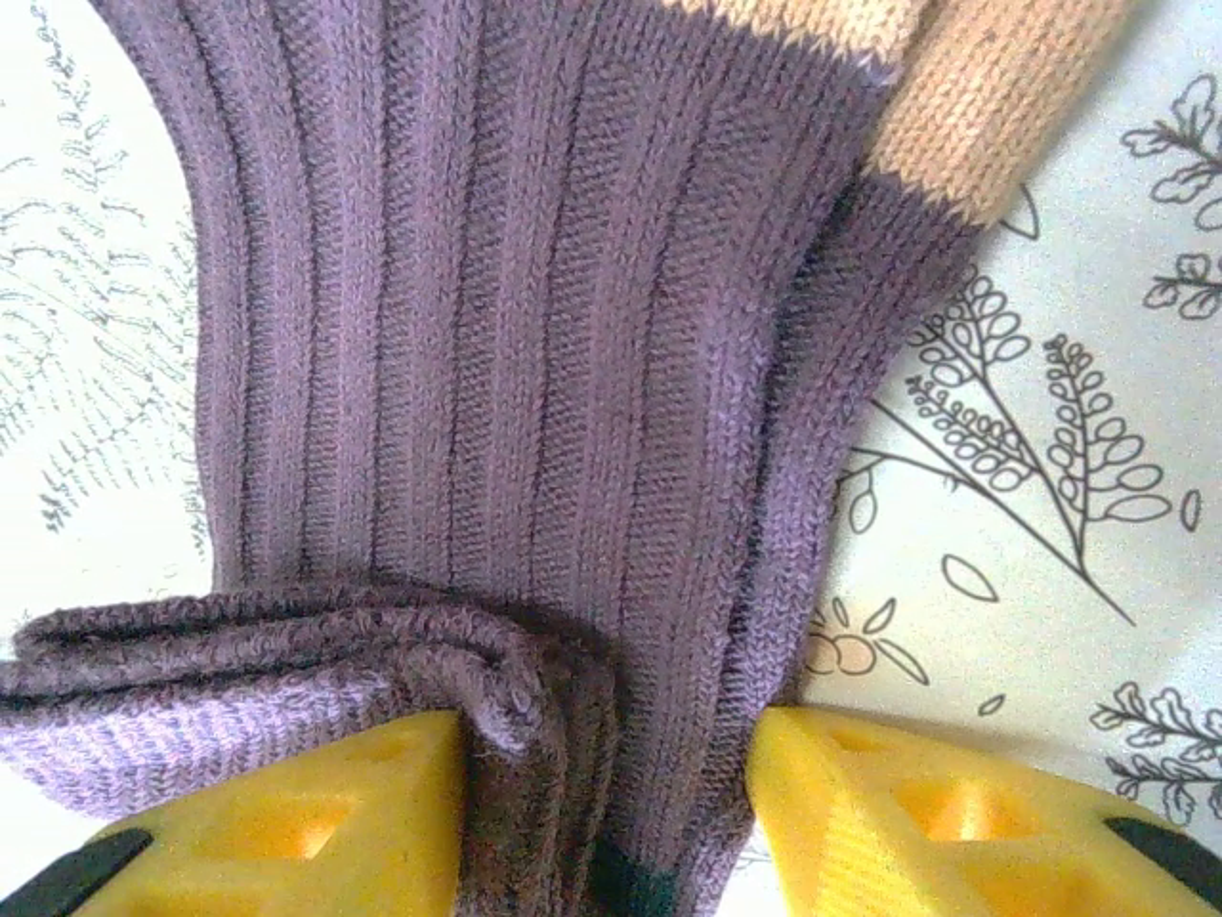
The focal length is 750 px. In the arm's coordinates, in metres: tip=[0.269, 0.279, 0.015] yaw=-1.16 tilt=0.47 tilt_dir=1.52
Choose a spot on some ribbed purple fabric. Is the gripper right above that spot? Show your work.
Ribbed purple fabric: at (478, 344)
Where the gripper would land: (626, 742)
Offset right in the image ≈ -0.018 m
Offset up in the image ≈ 0.049 m
Image right, in the arm's axes = (cos(yaw), sin(yaw)) = (cos(-1.16), sin(-1.16)) = (0.399, -0.917)
Image up, in the arm's axes = (-sin(yaw), cos(yaw)) = (0.917, 0.399)
Move = offset right * image right + offset up * image up = -0.018 * (0.399, -0.917) + 0.049 * (0.917, 0.399) = (0.038, 0.036) m
New position = tip + move = (0.269, 0.279) + (0.038, 0.036) = (0.307, 0.315) m
Length of the move = sqrt(0.038^2 + 0.036^2) = 0.052 m
Lined up (within 0.02 m)? 0.052 >= 0.02, so no
